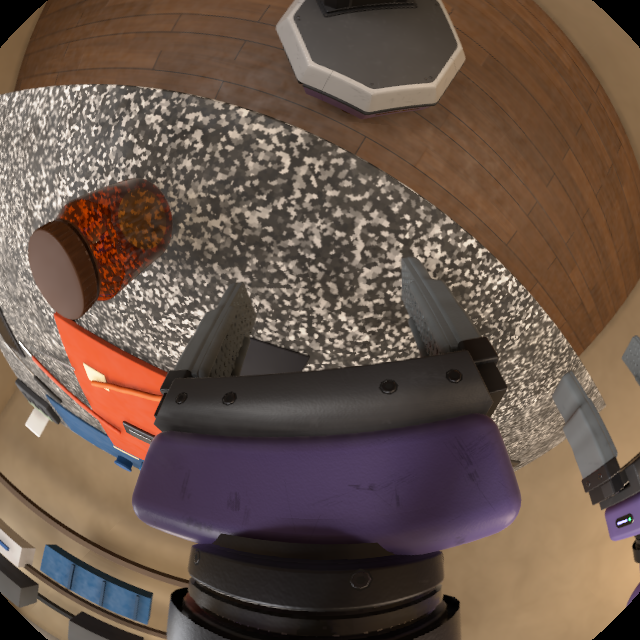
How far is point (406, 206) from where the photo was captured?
16.0 cm

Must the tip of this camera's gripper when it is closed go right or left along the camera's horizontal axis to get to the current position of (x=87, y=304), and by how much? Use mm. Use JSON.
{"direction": "left", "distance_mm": 136}

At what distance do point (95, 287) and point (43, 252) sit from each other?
0.04 metres

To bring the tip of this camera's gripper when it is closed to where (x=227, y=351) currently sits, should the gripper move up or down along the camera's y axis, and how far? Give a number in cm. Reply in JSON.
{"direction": "down", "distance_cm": 3.5}

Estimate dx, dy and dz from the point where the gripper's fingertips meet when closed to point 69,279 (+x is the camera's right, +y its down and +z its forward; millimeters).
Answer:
(-137, -3, -65)

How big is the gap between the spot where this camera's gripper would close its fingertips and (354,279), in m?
0.05

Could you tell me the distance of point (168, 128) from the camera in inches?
4.83

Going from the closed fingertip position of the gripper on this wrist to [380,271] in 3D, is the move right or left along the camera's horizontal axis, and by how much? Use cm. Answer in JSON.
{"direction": "right", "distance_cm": 4.5}

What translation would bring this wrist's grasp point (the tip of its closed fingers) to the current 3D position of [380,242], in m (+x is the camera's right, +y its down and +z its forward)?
(0.043, -0.038, 0.026)

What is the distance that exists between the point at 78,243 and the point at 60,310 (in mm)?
54

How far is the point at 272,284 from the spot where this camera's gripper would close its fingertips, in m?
0.07

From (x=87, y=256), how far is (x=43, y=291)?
0.06 meters

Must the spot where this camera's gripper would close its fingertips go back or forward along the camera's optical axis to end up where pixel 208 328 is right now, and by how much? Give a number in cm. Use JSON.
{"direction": "back", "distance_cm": 3.9}

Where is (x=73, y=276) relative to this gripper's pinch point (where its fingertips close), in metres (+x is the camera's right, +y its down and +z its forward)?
(-0.132, -0.004, -0.066)

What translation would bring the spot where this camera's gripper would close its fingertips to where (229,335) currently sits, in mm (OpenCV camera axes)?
(-49, 27, -29)

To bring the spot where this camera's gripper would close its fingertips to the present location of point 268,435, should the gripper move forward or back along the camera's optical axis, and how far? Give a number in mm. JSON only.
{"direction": "back", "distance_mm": 96}

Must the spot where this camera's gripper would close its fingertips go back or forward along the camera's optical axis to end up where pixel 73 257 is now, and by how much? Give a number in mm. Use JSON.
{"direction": "back", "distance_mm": 70}

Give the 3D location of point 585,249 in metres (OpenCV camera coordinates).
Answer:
(1.472, -0.391, 0.805)

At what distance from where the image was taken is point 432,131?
649 mm

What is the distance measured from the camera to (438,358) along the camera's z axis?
0.06 meters
